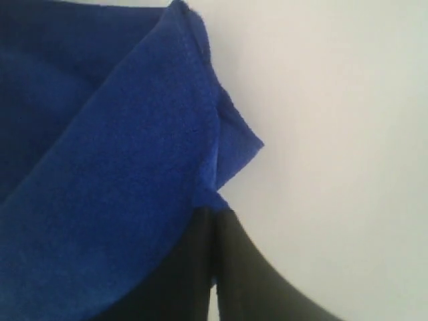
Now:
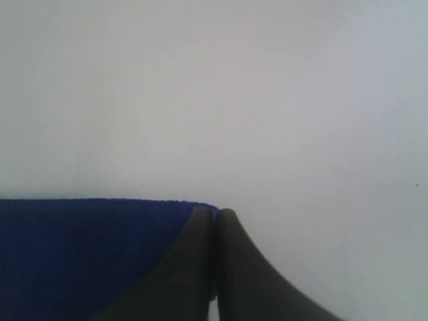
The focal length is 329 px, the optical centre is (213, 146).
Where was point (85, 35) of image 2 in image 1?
out of view
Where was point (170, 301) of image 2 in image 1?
on the gripper
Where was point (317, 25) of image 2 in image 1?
out of view
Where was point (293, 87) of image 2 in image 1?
out of view
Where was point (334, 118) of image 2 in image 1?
out of view
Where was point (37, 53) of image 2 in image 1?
out of view
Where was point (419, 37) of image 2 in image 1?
out of view
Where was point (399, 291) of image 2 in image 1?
out of view
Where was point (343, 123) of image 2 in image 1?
out of view
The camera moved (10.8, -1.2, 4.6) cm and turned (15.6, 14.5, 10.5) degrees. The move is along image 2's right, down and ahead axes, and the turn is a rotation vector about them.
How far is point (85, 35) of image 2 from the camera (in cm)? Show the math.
In image 1: out of view, so can't triangulate
Depth by eye ≈ 22.4 cm
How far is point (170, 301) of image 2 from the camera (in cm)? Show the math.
In image 1: it moves with the camera, so can't triangulate
Depth by eye ≈ 6.4 cm
